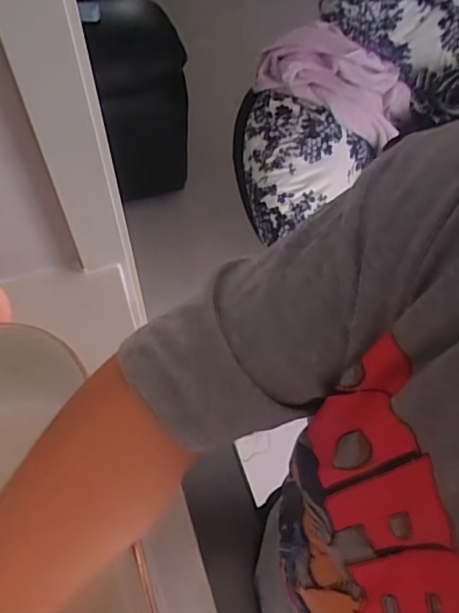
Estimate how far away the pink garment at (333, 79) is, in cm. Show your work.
Opposite edges: (268, 47), (407, 116)
Real size ≈ 35.8 cm
Size in the image = sqrt((407 - 268)^2 + (116 - 47)^2) = 155 px
Focal length ≈ 570 px
Distance = focal length * real size / size in the image = 570 * 35.8 / 155 = 131.7 cm
